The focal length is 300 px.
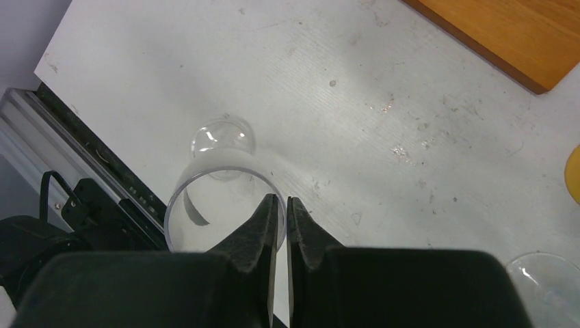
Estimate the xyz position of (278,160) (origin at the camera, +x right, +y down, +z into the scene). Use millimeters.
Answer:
(-11, -3, 331)

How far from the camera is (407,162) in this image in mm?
295

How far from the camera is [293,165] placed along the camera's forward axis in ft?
1.072

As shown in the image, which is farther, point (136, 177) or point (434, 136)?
point (136, 177)

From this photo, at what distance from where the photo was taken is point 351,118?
0.309m

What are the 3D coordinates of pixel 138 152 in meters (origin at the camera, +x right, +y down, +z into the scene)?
(-0.193, -0.014, 0.382)

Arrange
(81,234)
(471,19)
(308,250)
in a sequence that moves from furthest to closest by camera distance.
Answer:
1. (81,234)
2. (471,19)
3. (308,250)

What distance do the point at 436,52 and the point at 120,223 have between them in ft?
1.360

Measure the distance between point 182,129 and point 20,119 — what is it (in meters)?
0.278

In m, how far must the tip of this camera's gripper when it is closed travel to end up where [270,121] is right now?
0.195

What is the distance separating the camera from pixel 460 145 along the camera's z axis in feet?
0.923

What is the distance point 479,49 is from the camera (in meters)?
0.267

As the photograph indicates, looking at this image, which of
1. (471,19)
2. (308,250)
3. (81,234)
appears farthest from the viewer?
(81,234)

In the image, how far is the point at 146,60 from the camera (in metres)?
0.375

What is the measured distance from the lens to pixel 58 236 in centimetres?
27.8

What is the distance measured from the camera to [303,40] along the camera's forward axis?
0.320 meters

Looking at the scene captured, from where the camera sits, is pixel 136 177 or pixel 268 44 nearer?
pixel 268 44

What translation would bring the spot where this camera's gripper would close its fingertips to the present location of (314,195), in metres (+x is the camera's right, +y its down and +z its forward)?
(0.032, 0.016, 0.172)

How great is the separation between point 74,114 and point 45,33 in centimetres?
12.5

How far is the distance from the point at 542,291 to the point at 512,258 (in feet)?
0.116

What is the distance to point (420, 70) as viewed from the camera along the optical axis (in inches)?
11.38

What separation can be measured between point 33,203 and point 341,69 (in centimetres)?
47.6

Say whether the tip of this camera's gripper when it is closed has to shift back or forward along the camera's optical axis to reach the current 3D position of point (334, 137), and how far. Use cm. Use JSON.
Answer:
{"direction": "forward", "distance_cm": 16.4}

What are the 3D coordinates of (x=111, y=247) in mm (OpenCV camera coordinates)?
(-204, 97, 340)

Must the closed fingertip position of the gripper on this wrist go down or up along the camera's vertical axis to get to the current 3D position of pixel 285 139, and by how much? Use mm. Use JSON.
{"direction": "up", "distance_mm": 45}

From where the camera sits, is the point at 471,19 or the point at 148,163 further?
the point at 148,163

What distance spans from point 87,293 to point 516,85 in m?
0.341
